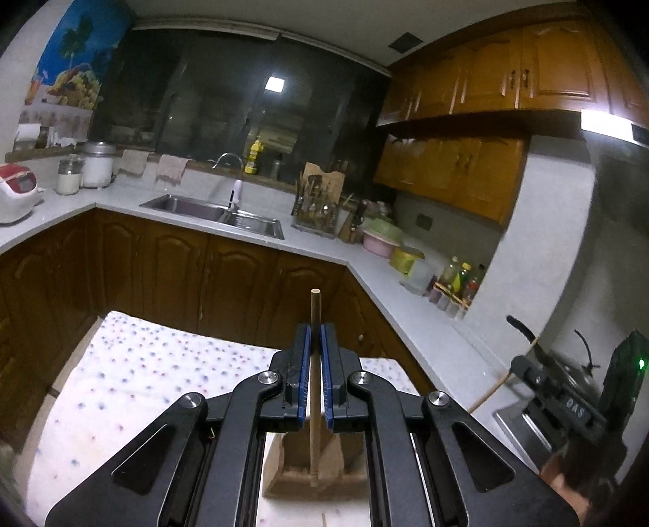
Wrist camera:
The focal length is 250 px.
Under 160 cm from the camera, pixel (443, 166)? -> Yes
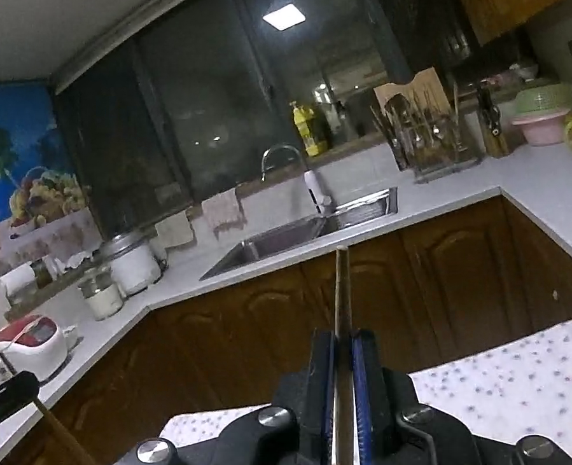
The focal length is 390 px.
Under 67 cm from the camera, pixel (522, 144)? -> No
